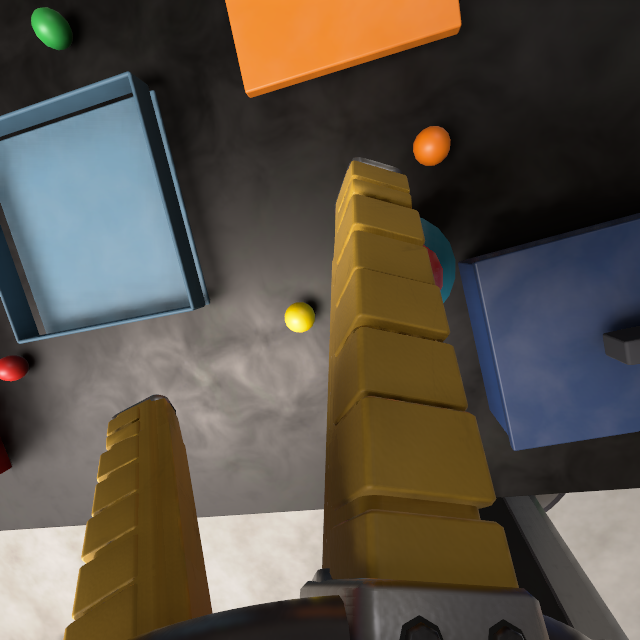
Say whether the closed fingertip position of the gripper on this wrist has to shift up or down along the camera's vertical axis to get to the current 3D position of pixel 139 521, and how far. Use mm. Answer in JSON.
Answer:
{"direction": "down", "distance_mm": 33}

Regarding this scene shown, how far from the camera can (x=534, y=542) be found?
0.779 meters

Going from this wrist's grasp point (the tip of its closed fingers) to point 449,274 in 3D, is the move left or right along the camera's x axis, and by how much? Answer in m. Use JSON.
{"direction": "right", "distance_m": 0.080}

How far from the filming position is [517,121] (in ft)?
0.987

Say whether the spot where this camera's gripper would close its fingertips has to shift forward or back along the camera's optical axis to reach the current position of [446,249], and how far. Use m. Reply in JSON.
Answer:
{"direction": "forward", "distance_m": 0.056}

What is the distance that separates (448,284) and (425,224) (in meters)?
0.037

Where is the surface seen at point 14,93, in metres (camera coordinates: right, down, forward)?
(-0.327, -0.243, 0.364)

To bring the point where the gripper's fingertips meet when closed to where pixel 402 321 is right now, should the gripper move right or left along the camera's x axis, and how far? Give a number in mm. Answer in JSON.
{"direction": "right", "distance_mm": 18}

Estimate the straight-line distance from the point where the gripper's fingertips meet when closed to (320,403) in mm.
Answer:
255

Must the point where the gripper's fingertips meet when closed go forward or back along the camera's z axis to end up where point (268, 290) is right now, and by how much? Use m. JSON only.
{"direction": "forward", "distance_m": 0.226}

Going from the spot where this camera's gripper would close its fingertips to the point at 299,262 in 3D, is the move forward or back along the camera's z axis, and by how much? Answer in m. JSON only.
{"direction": "forward", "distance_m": 0.215}

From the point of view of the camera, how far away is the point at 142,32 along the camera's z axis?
33.3cm

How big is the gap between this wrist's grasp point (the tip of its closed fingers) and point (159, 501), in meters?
0.069

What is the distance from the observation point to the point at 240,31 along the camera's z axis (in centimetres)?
28.5

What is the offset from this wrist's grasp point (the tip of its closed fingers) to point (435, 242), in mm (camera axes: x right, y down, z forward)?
(70, -63, 53)

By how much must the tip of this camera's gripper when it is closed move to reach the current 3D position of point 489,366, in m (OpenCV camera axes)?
(0.159, 0.023, 0.170)

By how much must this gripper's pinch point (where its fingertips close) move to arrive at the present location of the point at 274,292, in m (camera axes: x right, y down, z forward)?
(-0.045, -0.049, 0.226)

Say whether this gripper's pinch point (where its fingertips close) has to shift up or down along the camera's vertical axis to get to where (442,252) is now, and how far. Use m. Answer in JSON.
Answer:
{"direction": "up", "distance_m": 0.057}
